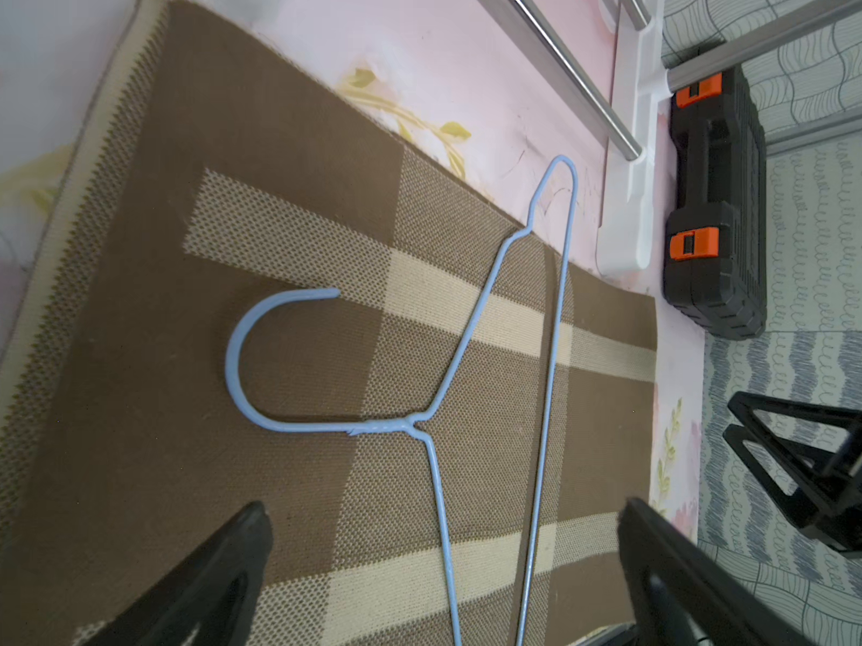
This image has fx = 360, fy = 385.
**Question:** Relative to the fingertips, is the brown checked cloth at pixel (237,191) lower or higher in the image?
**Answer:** Higher.

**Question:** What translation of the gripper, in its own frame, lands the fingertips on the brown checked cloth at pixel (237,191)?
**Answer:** 0.083 m to the left, 0.064 m up, 0.088 m forward.

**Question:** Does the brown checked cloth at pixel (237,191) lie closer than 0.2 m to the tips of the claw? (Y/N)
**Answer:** Y.

